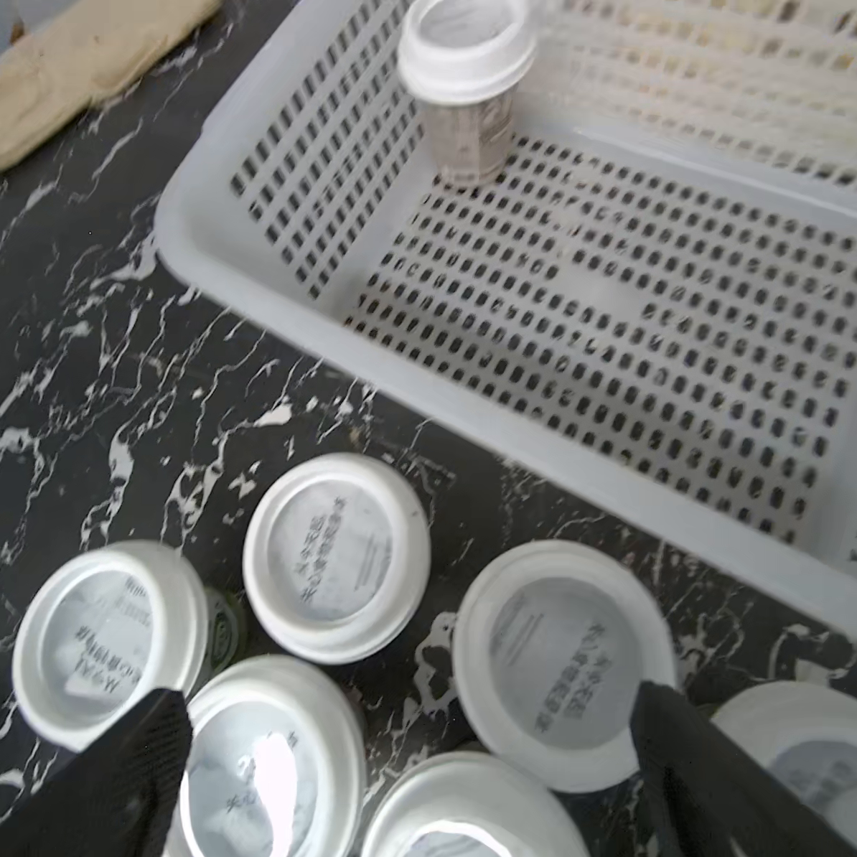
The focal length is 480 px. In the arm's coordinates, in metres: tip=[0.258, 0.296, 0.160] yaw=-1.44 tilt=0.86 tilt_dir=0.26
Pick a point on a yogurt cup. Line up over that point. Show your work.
Yogurt cup: pixel (563, 635)
Spot straight below the gripper: (447, 684)
Offset right in the image ≈ 0.039 m
Offset up in the image ≈ 0.015 m
Image right, in the arm's axes = (cos(yaw), sin(yaw)) = (cos(-1.44), sin(-1.44)) = (0.130, -0.991)
Image up, in the arm's axes = (-sin(yaw), cos(yaw)) = (0.991, 0.130)
Move = offset right * image right + offset up * image up = 0.039 * (0.130, -0.991) + 0.015 * (0.991, 0.130) = (0.020, -0.037) m
Target = tip + move = (0.258, 0.296) + (0.020, -0.037) = (0.278, 0.259) m
Distance to move = sqrt(0.020^2 + (-0.037)^2) = 0.042 m
Lined up before the move (within 0.02 m)? 0.042 >= 0.02, so no
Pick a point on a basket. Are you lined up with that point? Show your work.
Basket: pixel (764, 309)
Spot straight below the gripper: (447, 684)
Offset right in the image ≈ 0.167 m
Offset up in the image ≈ 0.167 m
Image right, in the arm's axes = (cos(yaw), sin(yaw)) = (cos(-1.44), sin(-1.44)) = (0.130, -0.991)
Image up, in the arm's axes = (-sin(yaw), cos(yaw)) = (0.991, 0.130)
Move = offset right * image right + offset up * image up = 0.167 * (0.130, -0.991) + 0.167 * (0.991, 0.130) = (0.187, -0.144) m
Target = tip + move = (0.258, 0.296) + (0.187, -0.144) = (0.445, 0.152) m
Distance to move = sqrt(0.187^2 + (-0.144)^2) = 0.236 m
Lined up (within 0.02 m)? 0.236 >= 0.02, so no
